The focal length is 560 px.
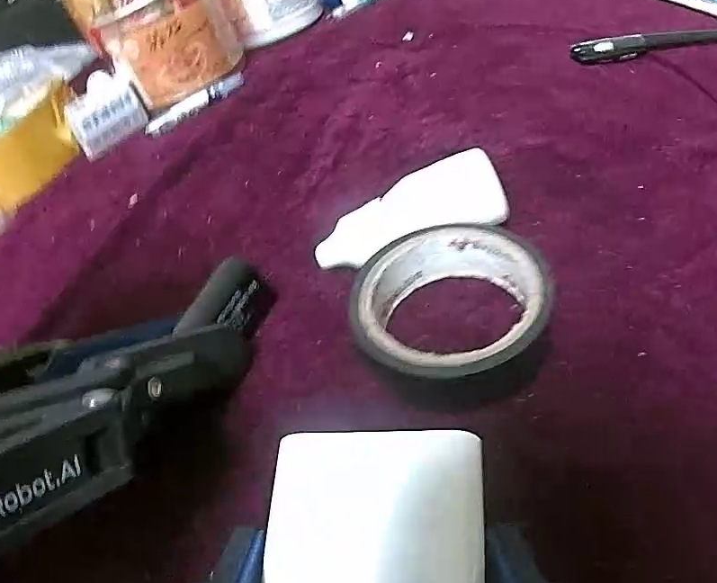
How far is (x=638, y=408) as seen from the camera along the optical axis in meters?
0.13

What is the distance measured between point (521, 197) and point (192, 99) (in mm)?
226

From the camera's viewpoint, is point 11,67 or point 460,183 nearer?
point 460,183

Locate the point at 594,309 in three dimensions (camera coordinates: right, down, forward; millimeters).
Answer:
(70, 3, 156)

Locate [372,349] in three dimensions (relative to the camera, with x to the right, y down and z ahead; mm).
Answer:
(4, 15, 144)

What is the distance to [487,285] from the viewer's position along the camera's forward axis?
0.17m

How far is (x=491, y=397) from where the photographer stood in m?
0.14

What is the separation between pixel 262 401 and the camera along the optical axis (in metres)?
0.17

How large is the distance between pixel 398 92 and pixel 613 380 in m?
0.19

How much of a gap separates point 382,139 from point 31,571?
0.729ft

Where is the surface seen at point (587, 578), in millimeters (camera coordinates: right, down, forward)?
(53, 64, 107)

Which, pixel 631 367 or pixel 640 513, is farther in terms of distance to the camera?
pixel 631 367

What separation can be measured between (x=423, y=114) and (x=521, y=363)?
153 mm

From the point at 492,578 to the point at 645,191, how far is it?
0.15 m

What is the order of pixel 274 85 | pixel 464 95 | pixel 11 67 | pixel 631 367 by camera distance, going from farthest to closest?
1. pixel 11 67
2. pixel 274 85
3. pixel 464 95
4. pixel 631 367

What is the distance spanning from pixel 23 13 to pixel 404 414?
4.851 feet

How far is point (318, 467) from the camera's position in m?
0.11

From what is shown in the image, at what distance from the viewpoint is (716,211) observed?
6.69 inches

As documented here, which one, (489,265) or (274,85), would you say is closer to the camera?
(489,265)

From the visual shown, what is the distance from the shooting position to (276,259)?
207 millimetres

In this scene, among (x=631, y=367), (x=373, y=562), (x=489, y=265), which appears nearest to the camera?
(x=373, y=562)

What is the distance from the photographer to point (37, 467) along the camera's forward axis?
8.2 cm

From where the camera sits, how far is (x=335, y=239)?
0.19 m
